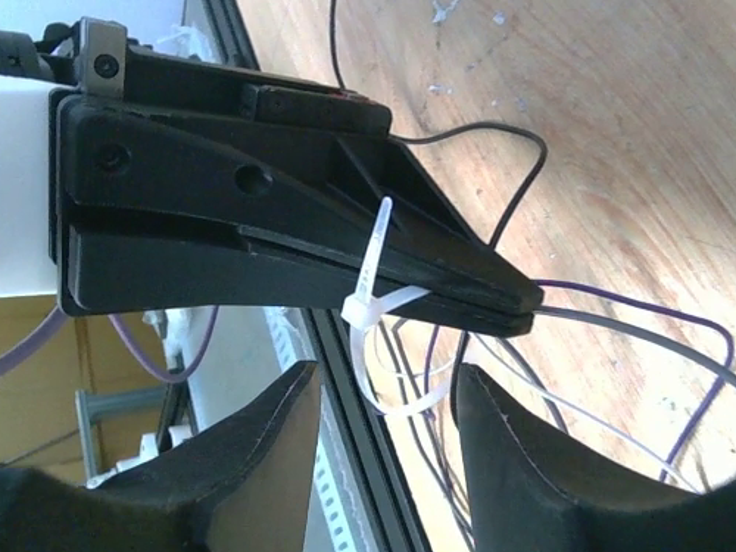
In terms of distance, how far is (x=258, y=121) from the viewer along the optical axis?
0.173m

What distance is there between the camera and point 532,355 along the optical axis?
239 millimetres

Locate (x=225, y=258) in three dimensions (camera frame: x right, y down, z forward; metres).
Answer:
(-0.038, -0.005, 0.157)

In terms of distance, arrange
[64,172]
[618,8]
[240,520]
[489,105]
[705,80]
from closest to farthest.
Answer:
1. [240,520]
2. [64,172]
3. [705,80]
4. [618,8]
5. [489,105]

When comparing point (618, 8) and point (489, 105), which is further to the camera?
point (489, 105)

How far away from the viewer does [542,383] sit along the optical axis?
23.4 centimetres

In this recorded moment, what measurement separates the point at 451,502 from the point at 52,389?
3.460m

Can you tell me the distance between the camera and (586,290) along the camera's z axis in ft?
0.693

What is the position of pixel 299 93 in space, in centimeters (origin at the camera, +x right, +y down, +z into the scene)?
(-2.0, -5.5, 17.8)

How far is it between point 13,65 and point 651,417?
0.247 meters

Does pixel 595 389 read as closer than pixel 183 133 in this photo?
No

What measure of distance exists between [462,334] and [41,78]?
19.8 cm

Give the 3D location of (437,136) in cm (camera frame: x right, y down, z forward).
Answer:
(3.5, -6.9, 28.9)

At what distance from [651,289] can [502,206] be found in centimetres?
8.0

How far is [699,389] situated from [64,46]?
0.931 feet

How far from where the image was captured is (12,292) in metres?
0.166

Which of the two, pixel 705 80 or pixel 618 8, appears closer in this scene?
pixel 705 80

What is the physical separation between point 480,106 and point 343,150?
10.4cm

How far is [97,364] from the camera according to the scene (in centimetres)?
339.1

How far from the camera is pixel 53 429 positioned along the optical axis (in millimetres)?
3119

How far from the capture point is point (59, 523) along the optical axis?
0.136 feet

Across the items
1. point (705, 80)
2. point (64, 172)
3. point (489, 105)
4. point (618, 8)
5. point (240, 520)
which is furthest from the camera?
point (489, 105)

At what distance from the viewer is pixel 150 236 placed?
153 millimetres
